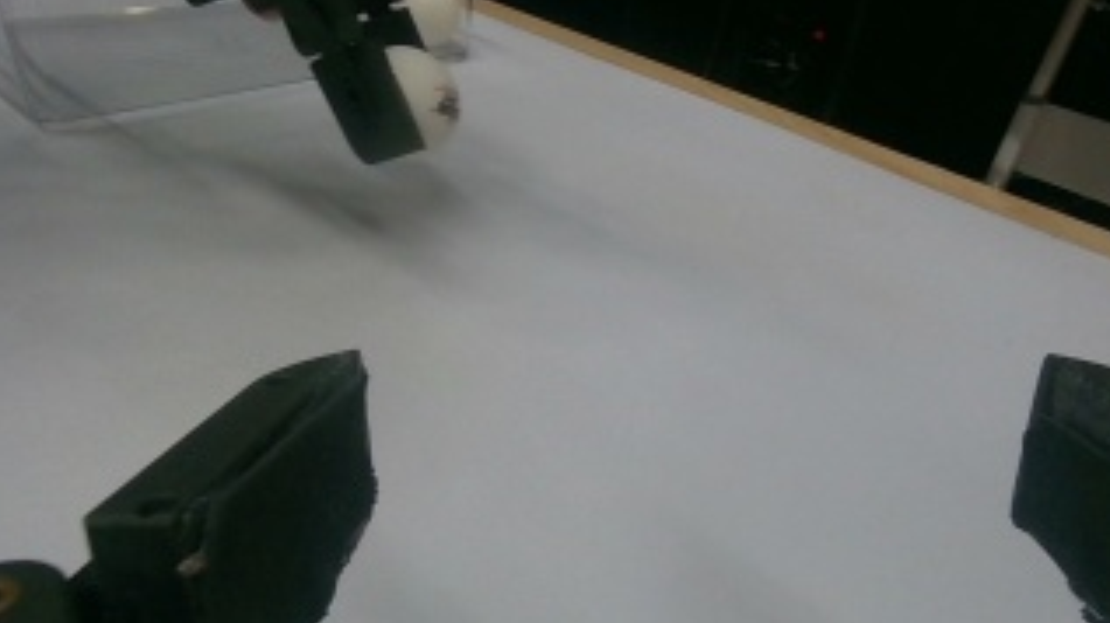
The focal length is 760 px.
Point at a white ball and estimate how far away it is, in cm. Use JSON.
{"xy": [428, 85], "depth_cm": 26.6}
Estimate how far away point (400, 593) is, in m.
0.18
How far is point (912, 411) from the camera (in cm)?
25.9
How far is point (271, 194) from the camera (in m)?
0.32
